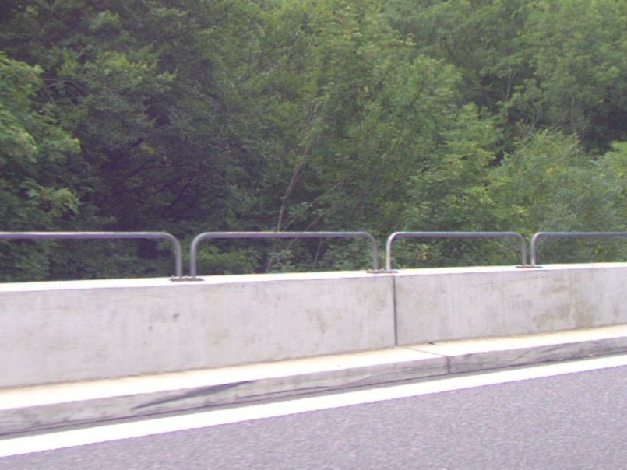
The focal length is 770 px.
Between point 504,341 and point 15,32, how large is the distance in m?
9.80

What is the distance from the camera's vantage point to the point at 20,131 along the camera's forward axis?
8.35 m

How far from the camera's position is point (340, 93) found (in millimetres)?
13039

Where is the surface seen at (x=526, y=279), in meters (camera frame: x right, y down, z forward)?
(2.39, 0.49, 9.54)

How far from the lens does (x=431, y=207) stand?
1343 centimetres

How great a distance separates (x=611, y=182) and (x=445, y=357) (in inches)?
433

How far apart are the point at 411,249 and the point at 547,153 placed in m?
6.69

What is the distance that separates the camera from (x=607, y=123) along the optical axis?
5965 centimetres

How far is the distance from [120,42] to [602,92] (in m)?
52.2

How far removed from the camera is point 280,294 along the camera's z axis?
282 inches

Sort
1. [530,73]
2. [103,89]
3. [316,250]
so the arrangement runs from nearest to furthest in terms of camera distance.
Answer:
[103,89] < [316,250] < [530,73]

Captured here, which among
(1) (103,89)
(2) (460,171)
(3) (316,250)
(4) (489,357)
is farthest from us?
(3) (316,250)

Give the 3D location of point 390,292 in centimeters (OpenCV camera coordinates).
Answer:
(74, 56, 812)

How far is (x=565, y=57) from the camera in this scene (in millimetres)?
53921

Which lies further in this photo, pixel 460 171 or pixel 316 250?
pixel 316 250

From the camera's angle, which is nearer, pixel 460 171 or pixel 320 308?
pixel 320 308

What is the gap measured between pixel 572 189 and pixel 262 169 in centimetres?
637

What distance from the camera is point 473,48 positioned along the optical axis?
209 ft

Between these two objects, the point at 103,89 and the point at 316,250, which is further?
the point at 316,250

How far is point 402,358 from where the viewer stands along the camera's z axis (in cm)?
731

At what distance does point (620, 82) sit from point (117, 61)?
165ft

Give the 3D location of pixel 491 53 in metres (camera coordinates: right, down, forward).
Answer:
(13.33, -13.59, 62.79)

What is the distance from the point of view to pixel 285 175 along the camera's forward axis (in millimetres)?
14722
